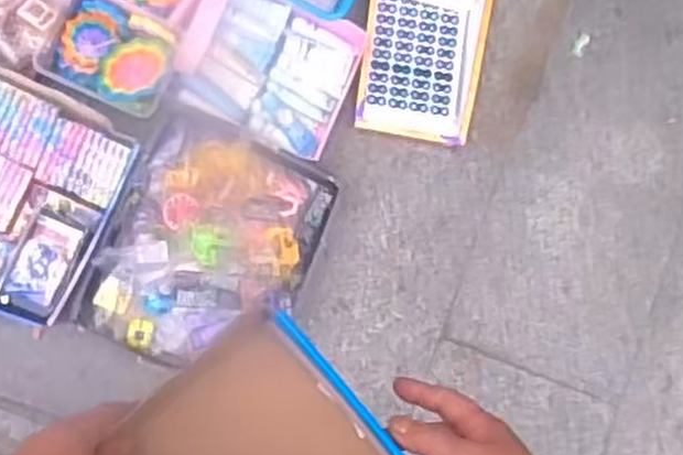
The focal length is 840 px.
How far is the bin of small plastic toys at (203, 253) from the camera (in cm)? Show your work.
Opposite edges: (257, 143), (154, 360)
Actual span ≈ 33.4 cm
Span in the image = √((257 − 154)² + (360 − 143)²) = 240 px
Distance = focal length × actual span ÷ span in the image = 840 × 33.4 ÷ 240 = 116.9 cm
